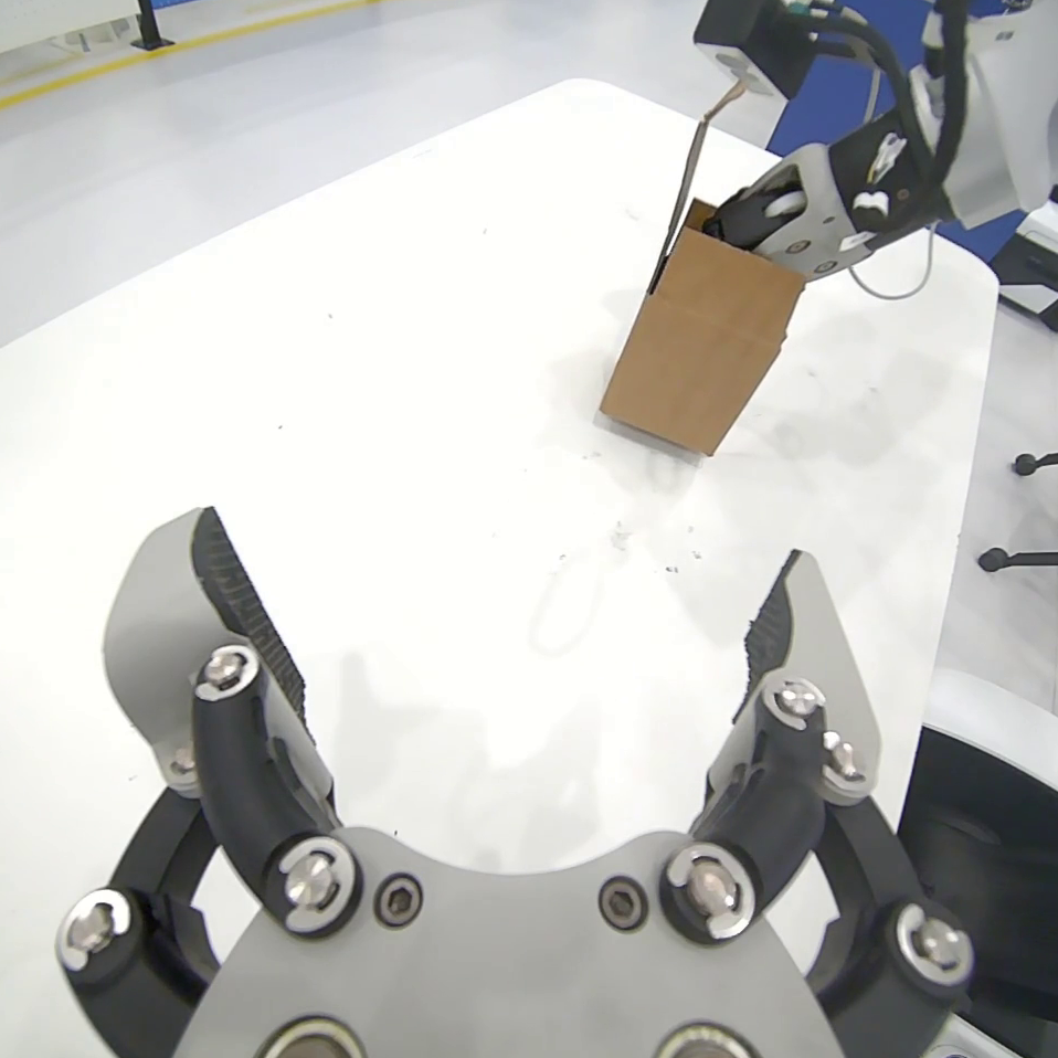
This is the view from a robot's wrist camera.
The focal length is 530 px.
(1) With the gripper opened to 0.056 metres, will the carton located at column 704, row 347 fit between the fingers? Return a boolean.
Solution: false
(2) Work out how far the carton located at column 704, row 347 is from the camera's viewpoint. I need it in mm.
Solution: about 292 millimetres
